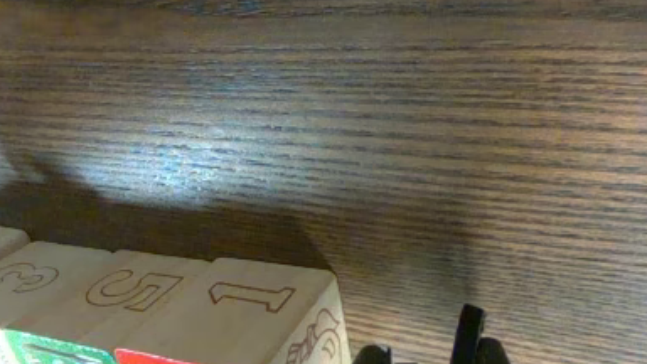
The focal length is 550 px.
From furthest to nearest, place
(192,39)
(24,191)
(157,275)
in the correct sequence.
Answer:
(24,191) > (157,275) > (192,39)

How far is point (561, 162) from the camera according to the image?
82mm

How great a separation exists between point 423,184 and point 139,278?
6.9 centimetres

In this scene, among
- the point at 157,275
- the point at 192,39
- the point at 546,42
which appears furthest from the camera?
the point at 157,275

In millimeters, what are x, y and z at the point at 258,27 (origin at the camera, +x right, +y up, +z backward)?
(-11, 27, -97)

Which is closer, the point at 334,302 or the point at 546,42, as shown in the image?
the point at 546,42

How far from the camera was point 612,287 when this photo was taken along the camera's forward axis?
8.7cm

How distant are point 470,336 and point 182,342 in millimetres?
51

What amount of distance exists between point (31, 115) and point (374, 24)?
0.09 m

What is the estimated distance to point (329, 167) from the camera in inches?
4.05

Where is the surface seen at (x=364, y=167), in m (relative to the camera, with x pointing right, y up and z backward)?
(0.008, 0.003, -0.099)

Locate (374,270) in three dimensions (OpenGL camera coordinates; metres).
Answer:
(0.011, -0.018, -0.108)

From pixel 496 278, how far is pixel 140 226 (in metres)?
0.08

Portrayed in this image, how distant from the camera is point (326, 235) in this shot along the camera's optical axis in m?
0.11

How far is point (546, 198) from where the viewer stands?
0.09 meters

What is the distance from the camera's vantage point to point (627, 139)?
7.6cm

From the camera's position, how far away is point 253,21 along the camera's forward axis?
97 mm

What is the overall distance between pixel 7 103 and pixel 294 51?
79 mm

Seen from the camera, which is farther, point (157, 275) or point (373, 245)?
point (157, 275)

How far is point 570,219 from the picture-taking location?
0.09 m

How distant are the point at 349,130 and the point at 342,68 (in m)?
0.01

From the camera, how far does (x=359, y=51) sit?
0.09 m

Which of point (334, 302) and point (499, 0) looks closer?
point (499, 0)
